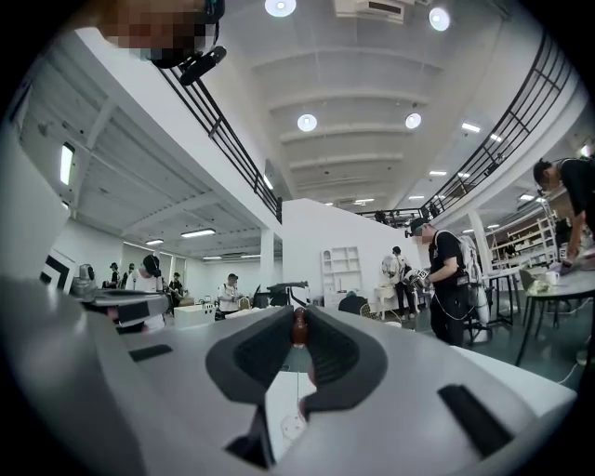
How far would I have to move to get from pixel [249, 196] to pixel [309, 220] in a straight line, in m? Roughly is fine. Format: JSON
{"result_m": 2.3}
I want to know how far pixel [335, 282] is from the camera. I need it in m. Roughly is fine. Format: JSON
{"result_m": 3.7}
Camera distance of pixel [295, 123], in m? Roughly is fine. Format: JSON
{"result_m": 4.6}
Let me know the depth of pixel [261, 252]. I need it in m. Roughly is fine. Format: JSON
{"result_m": 3.4}
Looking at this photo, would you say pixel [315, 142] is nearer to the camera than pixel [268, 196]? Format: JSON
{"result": false}
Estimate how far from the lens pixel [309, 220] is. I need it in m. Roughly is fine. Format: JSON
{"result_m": 4.5}
